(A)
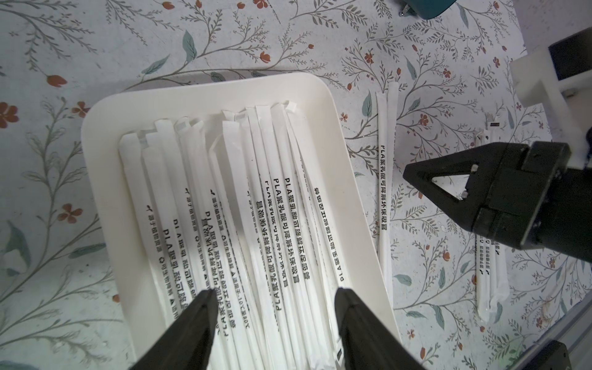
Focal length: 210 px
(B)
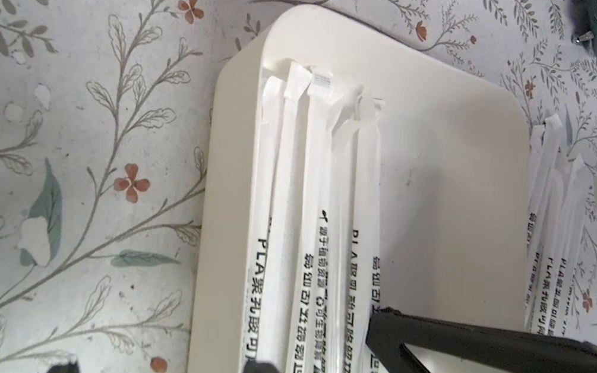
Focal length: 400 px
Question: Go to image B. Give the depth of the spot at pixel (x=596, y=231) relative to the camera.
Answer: 44.1 cm

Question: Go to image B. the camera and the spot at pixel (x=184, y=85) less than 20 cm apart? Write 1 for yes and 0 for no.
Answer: 1

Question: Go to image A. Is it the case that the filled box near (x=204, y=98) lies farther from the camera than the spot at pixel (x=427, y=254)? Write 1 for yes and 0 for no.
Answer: 0

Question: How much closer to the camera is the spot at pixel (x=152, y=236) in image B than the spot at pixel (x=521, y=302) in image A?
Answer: 15.1 cm

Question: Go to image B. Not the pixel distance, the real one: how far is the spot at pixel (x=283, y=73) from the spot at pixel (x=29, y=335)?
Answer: 14.0 cm

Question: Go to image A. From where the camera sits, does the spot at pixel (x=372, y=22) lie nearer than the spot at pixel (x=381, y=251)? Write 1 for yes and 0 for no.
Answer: 0

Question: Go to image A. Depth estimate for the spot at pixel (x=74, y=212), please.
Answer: 15.3 cm

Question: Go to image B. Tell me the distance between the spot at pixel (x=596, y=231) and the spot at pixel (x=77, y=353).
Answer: 44.7 cm

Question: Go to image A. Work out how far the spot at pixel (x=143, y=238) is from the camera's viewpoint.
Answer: 15.3 cm

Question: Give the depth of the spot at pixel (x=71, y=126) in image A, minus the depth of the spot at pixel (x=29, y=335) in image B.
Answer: 4.1 cm

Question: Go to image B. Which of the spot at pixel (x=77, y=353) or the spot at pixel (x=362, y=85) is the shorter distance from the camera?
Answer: the spot at pixel (x=77, y=353)

